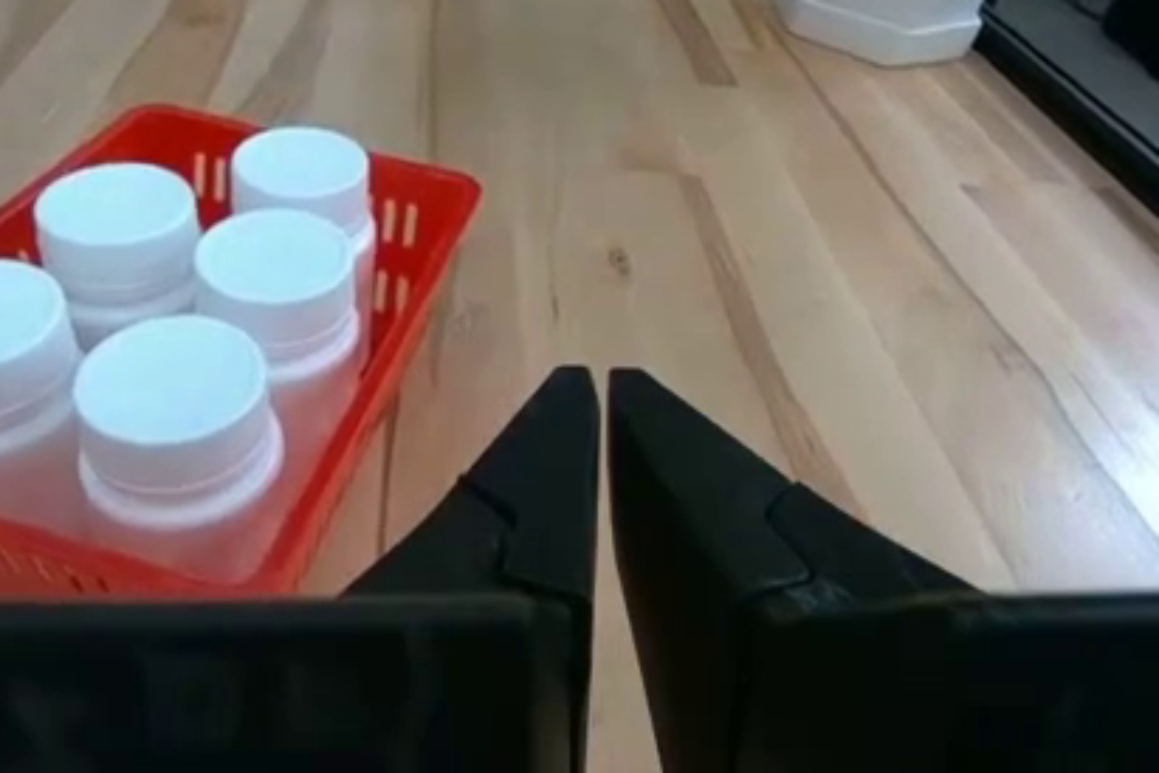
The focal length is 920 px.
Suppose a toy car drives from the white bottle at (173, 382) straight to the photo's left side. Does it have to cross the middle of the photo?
No.
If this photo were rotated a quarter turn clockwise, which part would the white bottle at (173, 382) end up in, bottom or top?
Top.
